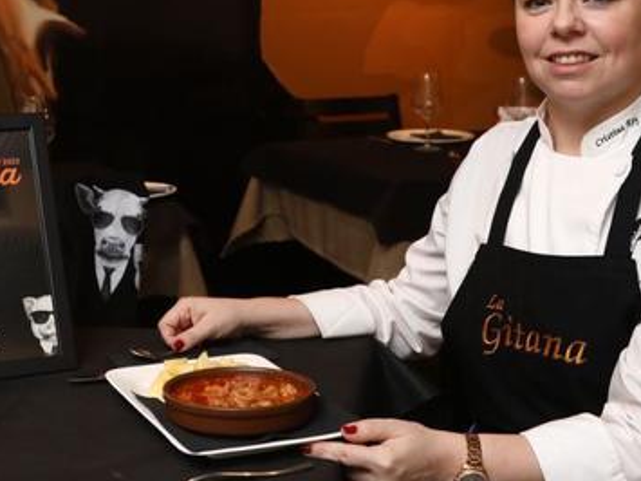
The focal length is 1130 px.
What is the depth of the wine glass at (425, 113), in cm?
390.6
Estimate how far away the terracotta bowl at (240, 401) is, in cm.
125.1
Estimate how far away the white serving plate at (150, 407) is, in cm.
137.4
